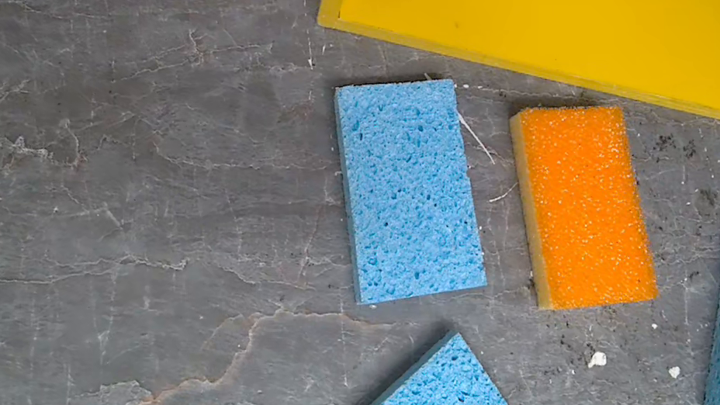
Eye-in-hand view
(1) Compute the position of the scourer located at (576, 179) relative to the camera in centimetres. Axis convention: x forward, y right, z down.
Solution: (31.8, 14.6, 0.3)
